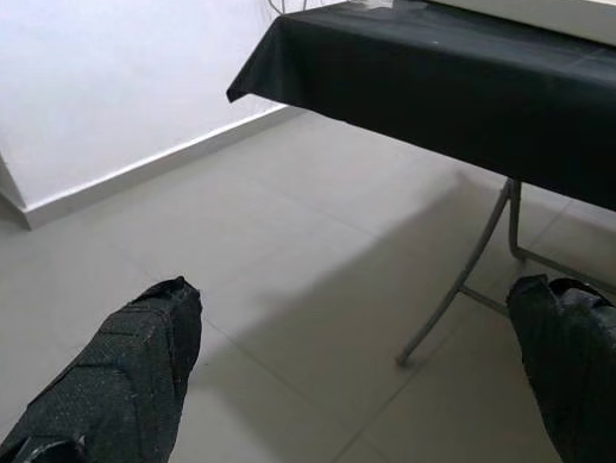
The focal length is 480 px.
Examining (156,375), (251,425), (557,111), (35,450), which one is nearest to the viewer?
(35,450)

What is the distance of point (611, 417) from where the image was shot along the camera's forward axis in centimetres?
7.0

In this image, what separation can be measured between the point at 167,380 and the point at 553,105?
1.381ft

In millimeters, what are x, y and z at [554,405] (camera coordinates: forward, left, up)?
(84, -44, -31)

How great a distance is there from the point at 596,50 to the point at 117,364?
51.2 centimetres

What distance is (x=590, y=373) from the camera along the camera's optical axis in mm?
75

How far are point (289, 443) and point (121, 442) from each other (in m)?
0.912

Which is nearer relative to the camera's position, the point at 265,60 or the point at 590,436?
the point at 590,436

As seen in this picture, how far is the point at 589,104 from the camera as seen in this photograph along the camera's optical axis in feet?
1.281

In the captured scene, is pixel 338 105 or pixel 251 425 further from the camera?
pixel 251 425

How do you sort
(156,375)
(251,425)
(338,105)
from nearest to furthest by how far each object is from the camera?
(156,375), (338,105), (251,425)

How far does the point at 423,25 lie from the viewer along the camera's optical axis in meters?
0.524

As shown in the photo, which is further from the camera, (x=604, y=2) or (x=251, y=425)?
(x=251, y=425)

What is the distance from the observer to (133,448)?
0.071 m

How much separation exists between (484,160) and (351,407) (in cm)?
66.3

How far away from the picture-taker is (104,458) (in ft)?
0.207

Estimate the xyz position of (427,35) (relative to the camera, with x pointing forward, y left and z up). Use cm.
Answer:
(49.4, -12.3, 20.1)

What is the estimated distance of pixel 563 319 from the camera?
82mm

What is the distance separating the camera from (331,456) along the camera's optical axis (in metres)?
0.874

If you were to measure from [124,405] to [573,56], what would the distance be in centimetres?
48.6

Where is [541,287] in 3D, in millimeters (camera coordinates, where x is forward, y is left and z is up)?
(93, -46, -11)

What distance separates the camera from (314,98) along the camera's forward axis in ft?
1.895
